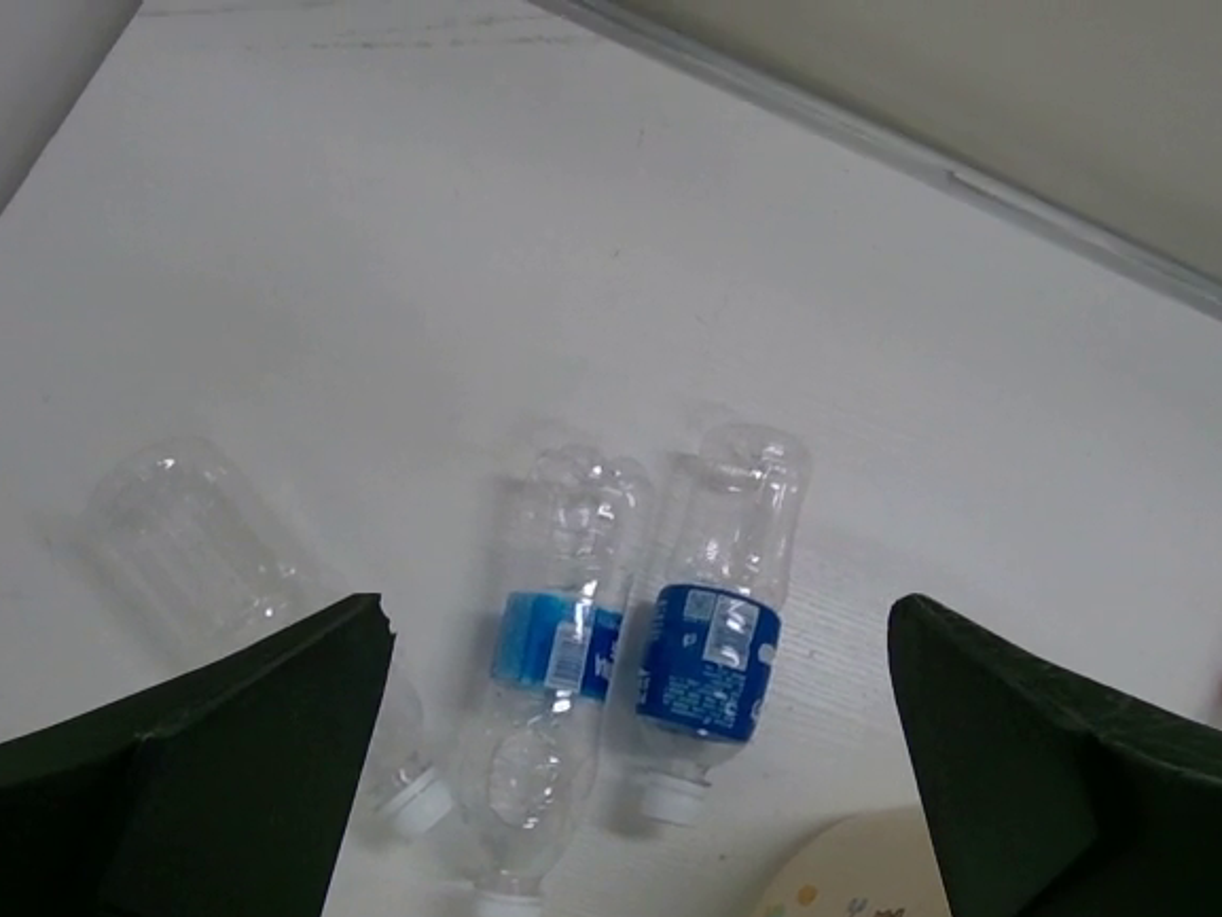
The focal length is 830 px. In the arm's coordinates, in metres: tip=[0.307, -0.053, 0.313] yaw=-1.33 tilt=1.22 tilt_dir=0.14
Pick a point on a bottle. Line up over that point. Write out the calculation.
Bottle: pixel (693, 693)
Spot straight below the gripper: (499, 724)
Offset right in the picture ≈ 0.088 m
Offset up in the picture ≈ 0.013 m
Picture right, in the arm's axes = (cos(yaw), sin(yaw)) = (cos(-1.33), sin(-1.33)) = (0.238, -0.971)
Picture up, in the arm's axes = (-sin(yaw), cos(yaw)) = (0.971, 0.238)
Move = offset right · picture right + offset up · picture up = 0.088 · (0.238, -0.971) + 0.013 · (0.971, 0.238) = (0.034, -0.082) m
Goal = tip + move = (0.307, -0.053) + (0.034, -0.082) = (0.341, -0.135) m
Length of the move = √(0.034² + (-0.082)²) = 0.089 m
Lined up before moving (within 0.02 m)? 0.089 ≥ 0.02, so no
